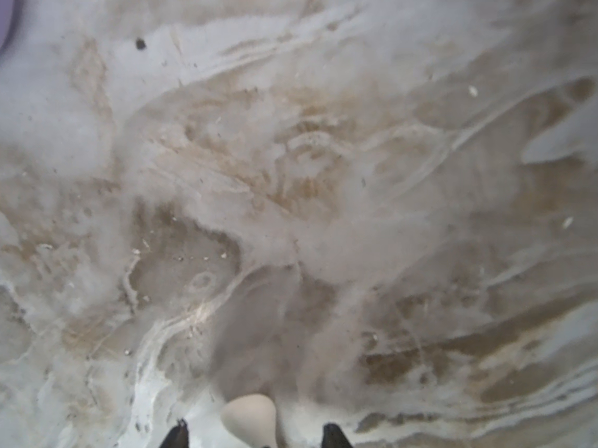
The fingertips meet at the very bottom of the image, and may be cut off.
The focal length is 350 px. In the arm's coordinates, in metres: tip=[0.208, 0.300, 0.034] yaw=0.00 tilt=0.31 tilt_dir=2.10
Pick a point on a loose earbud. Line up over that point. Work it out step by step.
Loose earbud: at (258, 436)
Going straight down, the gripper lands at: (260, 404)
Gap right in the image ≈ -0.001 m
Gap up in the image ≈ -0.010 m
Image right, in the arm's axes = (cos(yaw), sin(yaw)) = (cos(0.00), sin(0.00)) = (1.000, 0.000)
Image up, in the arm's axes = (-sin(yaw), cos(yaw)) = (0.000, 1.000)
Move = gap right * image right + gap up * image up = -0.001 * (1.000, 0.000) + (-0.010) * (0.000, 1.000) = (-0.001, -0.010) m
Goal = tip + move = (0.208, 0.300) + (-0.001, -0.010) = (0.207, 0.290) m
Distance to move = sqrt((-0.001)^2 + (-0.010)^2) = 0.010 m
Lined up already (within 0.02 m)? 0.010 < 0.02, so yes
